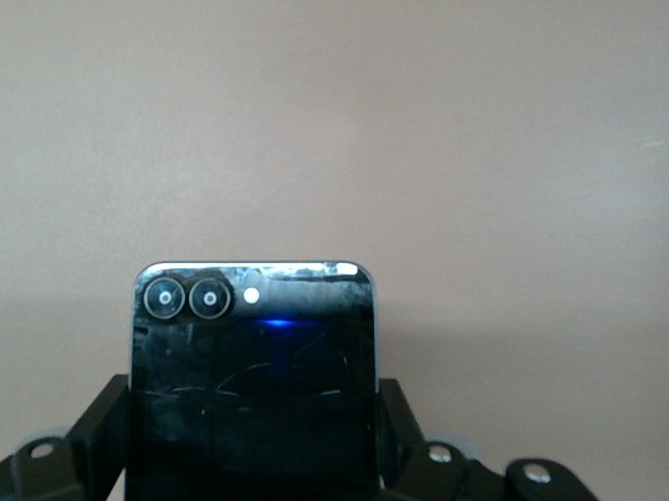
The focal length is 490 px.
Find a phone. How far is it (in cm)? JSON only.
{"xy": [253, 375], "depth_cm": 14.9}
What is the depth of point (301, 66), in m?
0.292
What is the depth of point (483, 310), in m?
0.288
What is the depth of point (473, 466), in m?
0.112
